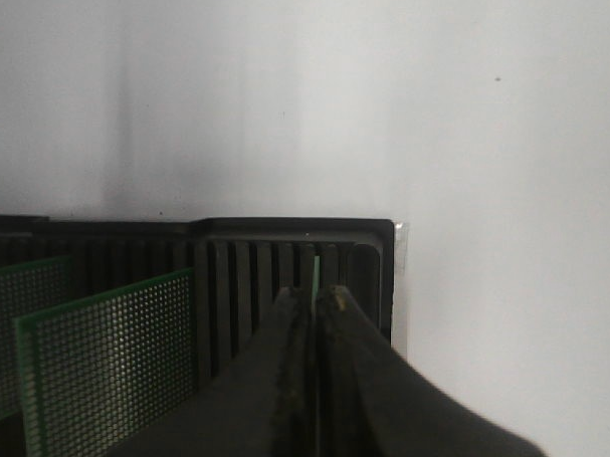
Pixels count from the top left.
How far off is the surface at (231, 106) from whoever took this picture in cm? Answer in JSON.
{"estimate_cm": 24.4}

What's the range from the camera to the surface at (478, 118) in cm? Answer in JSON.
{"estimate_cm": 22.4}

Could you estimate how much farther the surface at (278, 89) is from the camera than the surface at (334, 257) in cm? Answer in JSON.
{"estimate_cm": 3.4}

